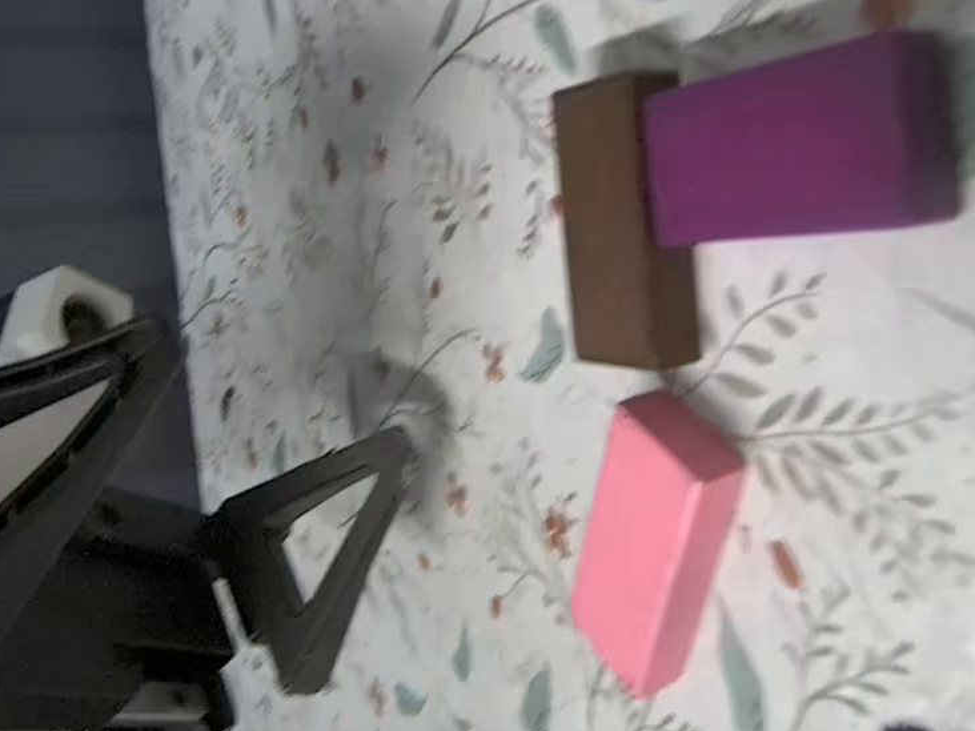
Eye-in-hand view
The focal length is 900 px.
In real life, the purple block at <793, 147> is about 2.3 inches long.
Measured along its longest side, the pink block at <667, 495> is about 2.5 inches.
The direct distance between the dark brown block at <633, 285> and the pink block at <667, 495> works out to 1.7 inches.
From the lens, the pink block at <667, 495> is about 7.5 inches away.
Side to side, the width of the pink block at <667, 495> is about 1.2 inches.
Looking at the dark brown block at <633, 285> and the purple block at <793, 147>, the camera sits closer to the purple block.
